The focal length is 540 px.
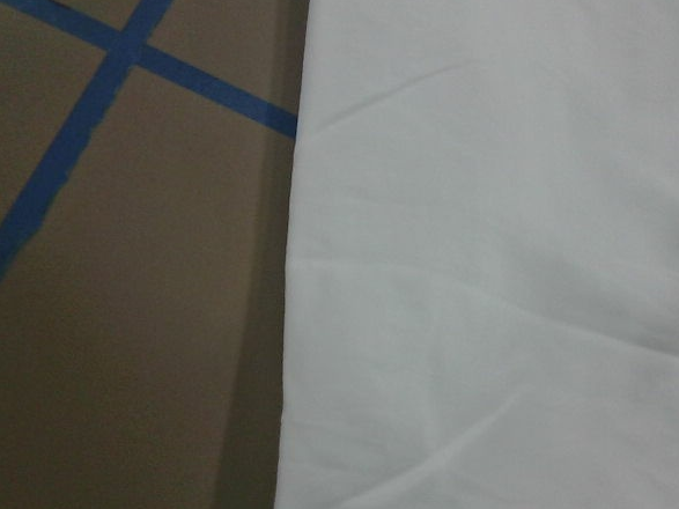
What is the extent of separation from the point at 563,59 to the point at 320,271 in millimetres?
171

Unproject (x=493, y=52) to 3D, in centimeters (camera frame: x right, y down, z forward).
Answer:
(6.9, -9.0, 24.4)

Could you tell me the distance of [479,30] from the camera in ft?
0.80

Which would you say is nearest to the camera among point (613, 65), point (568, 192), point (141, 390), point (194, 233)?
point (141, 390)

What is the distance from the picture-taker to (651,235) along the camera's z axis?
23.9 cm

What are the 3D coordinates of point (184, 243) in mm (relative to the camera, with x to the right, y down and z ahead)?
(-51, -4, 177)

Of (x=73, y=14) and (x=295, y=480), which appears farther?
(x=73, y=14)

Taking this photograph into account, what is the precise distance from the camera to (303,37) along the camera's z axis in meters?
0.22

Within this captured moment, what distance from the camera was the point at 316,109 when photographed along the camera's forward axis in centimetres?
20.6

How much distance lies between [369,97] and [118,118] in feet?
0.31

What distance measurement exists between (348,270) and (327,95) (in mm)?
70

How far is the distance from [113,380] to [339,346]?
7.1 centimetres

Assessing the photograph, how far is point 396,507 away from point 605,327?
112 mm

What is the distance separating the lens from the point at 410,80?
0.22 metres

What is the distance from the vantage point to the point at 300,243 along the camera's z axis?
18.9 cm

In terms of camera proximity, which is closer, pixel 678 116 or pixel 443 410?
pixel 443 410

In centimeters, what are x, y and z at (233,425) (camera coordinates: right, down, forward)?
(-3.3, 5.3, 16.5)

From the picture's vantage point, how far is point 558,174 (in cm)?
23.4

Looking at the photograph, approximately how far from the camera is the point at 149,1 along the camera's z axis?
201 millimetres

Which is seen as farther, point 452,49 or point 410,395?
point 452,49

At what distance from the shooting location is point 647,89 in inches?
11.06

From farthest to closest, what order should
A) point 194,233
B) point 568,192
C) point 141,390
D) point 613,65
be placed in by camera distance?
point 613,65
point 568,192
point 194,233
point 141,390

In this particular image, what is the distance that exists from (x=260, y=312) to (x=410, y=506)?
8.0cm
